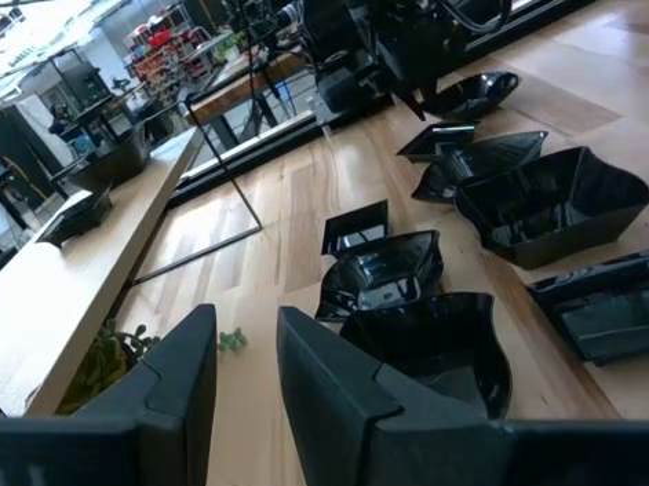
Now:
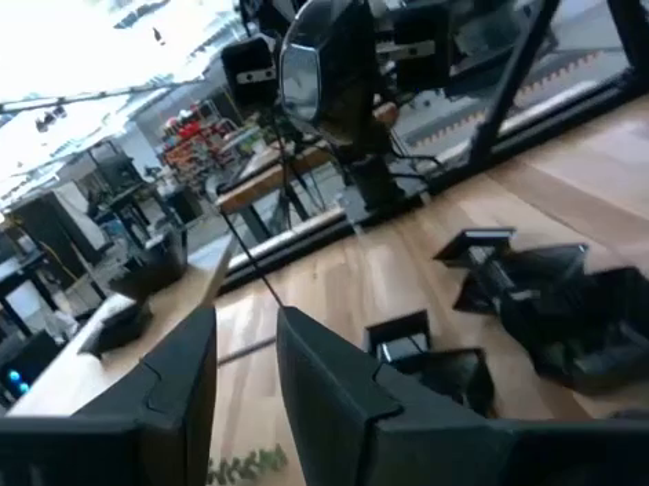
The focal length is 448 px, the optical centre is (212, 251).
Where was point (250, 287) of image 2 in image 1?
[218, 190]
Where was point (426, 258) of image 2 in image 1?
[391, 154]
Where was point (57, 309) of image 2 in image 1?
[26, 227]
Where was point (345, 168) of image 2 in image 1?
[318, 66]
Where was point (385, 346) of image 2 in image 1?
[345, 237]
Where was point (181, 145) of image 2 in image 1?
[151, 55]
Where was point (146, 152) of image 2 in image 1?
[114, 62]
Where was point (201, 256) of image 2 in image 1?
[165, 150]
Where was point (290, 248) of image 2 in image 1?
[258, 151]
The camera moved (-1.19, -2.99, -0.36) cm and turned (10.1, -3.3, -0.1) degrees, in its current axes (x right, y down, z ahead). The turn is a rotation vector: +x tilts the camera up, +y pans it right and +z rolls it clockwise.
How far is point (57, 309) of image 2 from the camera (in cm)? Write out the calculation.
In image 1: (26, 227)
Lens distortion: small
Corrected for the turn = (26, 227) rotated by (-10.1, 3.3, 0.1) degrees = (55, 306)
Disparity in y = 306 - 309 = -3 px, too small to triangulate
Estimated depth: about 488.0 cm
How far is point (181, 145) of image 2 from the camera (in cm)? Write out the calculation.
In image 1: (151, 55)
Lens distortion: small
Corrected for the turn = (151, 55) rotated by (-10.1, 3.3, 0.1) degrees = (180, 144)
Disparity in x = 180 - 181 = -1 px, too small to triangulate
Estimated depth: about 456.5 cm
